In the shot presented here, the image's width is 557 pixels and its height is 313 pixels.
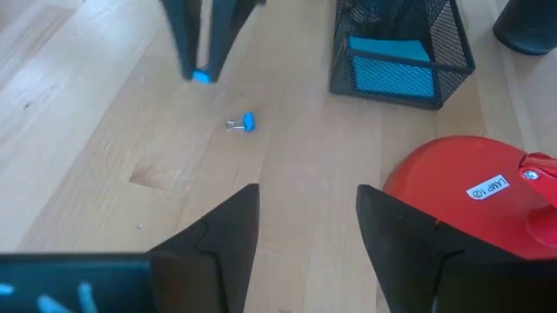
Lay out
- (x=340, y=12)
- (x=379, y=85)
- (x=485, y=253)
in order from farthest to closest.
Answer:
(x=340, y=12)
(x=379, y=85)
(x=485, y=253)

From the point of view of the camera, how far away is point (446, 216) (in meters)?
0.19

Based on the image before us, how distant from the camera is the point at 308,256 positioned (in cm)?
19.4

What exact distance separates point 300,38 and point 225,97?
4.43 inches

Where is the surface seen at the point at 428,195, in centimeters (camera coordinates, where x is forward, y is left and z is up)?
(19.5, -10.5, -2.7)

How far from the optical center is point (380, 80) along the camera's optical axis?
0.25 m

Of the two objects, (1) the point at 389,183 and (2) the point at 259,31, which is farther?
(2) the point at 259,31

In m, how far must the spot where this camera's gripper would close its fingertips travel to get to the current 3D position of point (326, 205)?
0.11

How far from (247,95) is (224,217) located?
0.642 ft

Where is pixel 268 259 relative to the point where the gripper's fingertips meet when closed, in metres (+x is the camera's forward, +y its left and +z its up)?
(0.082, 0.016, -0.051)

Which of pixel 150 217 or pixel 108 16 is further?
pixel 108 16

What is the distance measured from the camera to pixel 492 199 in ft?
0.64

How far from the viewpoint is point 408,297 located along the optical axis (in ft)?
0.24

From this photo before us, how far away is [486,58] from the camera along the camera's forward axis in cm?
30.9

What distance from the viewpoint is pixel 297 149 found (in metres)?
0.24

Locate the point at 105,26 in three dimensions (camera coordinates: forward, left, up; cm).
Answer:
(29.4, 17.7, 13.5)

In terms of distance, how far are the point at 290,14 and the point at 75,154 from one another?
25.7cm

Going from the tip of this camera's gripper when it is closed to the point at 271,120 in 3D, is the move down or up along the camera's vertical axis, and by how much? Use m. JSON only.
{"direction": "up", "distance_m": 0.050}

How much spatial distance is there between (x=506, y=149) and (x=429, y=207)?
89 millimetres

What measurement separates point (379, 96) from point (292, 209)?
13.3 centimetres

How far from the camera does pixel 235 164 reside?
22.5 centimetres

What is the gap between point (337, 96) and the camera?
267 millimetres

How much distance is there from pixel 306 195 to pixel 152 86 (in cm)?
16.9

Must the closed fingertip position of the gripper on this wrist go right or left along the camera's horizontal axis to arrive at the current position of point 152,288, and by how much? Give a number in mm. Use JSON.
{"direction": "left", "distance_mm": 28}

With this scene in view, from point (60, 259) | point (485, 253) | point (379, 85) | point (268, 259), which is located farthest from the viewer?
point (379, 85)

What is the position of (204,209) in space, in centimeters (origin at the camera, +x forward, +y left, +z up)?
(20.5, 5.1, -3.9)
